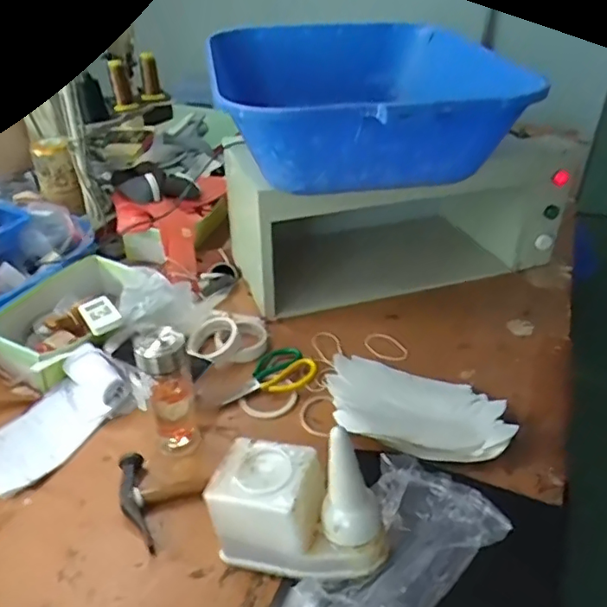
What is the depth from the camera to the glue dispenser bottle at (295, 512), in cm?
68.2
